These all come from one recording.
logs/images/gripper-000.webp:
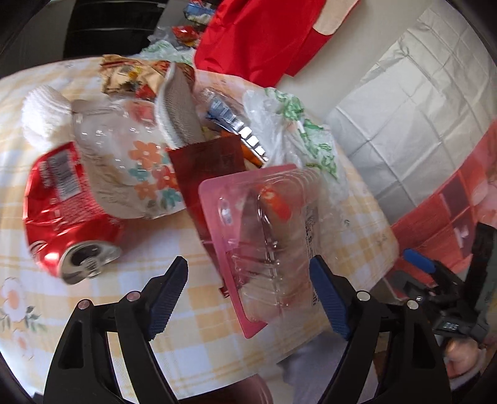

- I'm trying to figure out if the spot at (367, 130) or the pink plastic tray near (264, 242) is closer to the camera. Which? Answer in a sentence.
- From the camera's viewpoint, the closer of the spot at (367, 130) and the pink plastic tray near (264, 242) is the pink plastic tray near (264, 242).
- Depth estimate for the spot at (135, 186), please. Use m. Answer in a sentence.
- Measured from the camera, the spot at (135, 186) is 0.124 meters away.
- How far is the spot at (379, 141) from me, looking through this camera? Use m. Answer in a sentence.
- The photo places the spot at (379, 141) at a depth of 0.611 meters.
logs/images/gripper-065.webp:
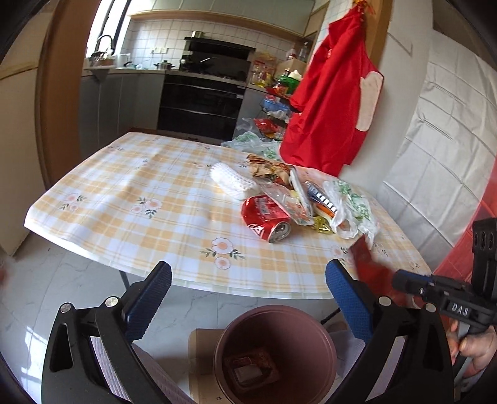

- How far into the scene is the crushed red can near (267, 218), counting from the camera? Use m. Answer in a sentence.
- The crushed red can near (267, 218) has a depth from the camera of 0.379 meters.
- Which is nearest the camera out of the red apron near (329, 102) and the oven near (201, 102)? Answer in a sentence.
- Comparing how far the red apron near (329, 102) and the oven near (201, 102) are from the camera, the nearer is the red apron.
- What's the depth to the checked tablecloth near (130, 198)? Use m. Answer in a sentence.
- The depth of the checked tablecloth near (130, 198) is 0.356 meters.
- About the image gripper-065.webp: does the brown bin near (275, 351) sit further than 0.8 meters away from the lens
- no
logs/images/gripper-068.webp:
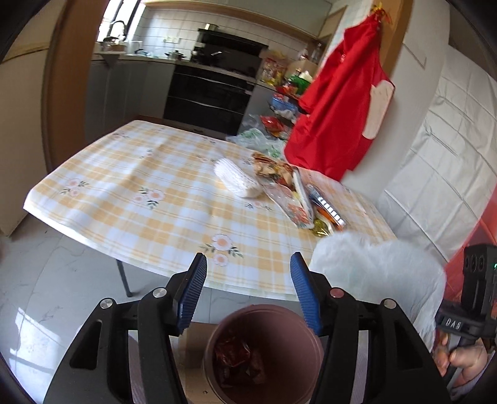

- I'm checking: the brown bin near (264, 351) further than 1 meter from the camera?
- no
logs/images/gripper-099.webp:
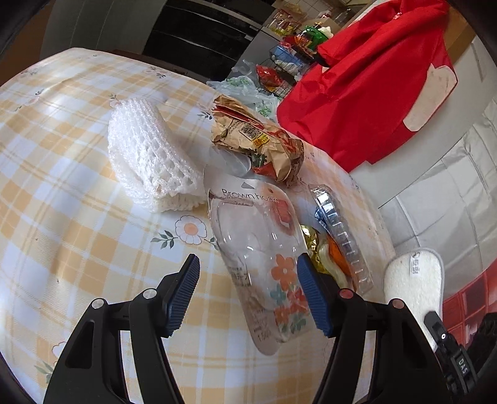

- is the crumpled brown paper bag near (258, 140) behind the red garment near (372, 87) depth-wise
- no
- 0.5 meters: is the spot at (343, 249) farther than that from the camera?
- no
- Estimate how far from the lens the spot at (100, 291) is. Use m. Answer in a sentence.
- The spot at (100, 291) lies at roughly 0.098 meters from the camera.
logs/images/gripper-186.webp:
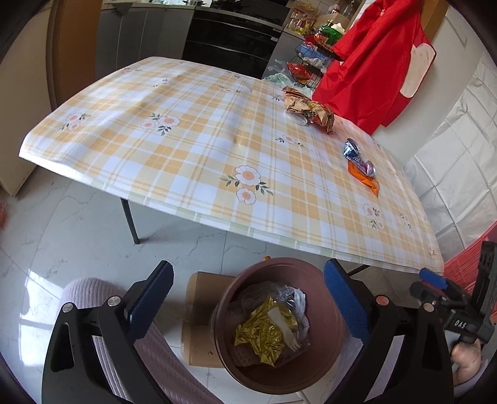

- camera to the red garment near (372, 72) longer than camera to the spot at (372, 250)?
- yes
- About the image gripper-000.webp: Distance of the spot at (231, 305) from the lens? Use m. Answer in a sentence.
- In camera coordinates, the spot at (231, 305) has a depth of 0.153 meters.
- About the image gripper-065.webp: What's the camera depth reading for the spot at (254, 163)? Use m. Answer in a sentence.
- The spot at (254, 163) has a depth from the camera of 0.548 meters.
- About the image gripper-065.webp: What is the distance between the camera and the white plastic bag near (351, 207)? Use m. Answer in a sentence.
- The white plastic bag near (351, 207) has a depth from the camera of 0.445 meters.
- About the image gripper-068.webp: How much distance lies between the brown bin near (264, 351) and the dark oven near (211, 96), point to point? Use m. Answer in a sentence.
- Between the brown bin near (264, 351) and the dark oven near (211, 96), the distance is 2.136 meters.
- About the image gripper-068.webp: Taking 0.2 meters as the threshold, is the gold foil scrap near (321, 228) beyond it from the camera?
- yes
